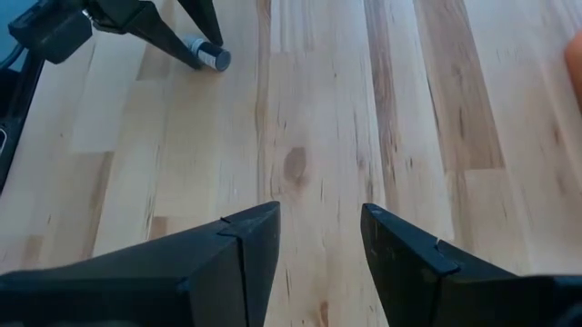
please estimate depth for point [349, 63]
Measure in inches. 10.0 in
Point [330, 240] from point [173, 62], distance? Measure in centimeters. 21.4 cm
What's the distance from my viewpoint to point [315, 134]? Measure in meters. 0.235 m
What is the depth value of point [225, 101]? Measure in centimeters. 25.4 cm
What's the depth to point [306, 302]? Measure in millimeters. 196 mm
